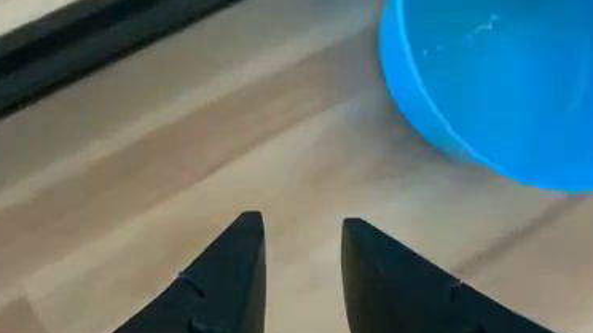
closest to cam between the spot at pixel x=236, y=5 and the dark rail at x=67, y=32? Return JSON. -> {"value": "dark rail at x=67, y=32"}
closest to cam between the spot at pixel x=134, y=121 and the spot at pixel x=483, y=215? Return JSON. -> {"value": "spot at pixel x=134, y=121"}
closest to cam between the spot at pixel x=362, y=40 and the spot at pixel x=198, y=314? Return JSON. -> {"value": "spot at pixel x=198, y=314"}
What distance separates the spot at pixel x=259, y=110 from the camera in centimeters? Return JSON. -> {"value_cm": 20}
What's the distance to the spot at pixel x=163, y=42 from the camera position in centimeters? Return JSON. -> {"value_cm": 19}
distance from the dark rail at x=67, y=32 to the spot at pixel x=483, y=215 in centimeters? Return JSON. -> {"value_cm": 17}
